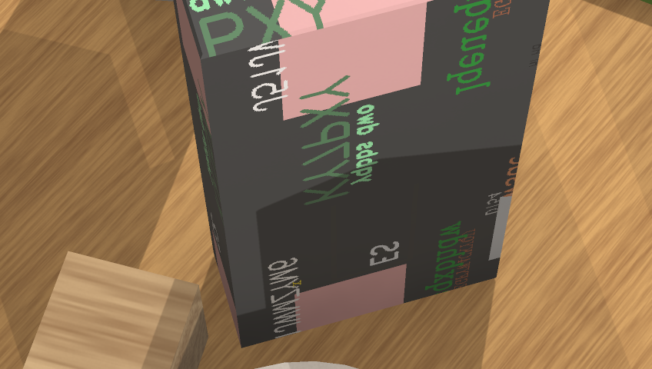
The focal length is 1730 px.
**the depth at the point at <404, 179>?
A. 295 mm B. 488 mm C. 807 mm**
B. 488 mm

**Would the point at <370, 207> be more than 300 mm from the camera in this shot?
A. Yes B. No**
A. Yes

**Can you see whether the point at <588, 35> or the point at <303, 37> is farther from the camera?
A. the point at <303, 37> B. the point at <588, 35>**
B. the point at <588, 35>

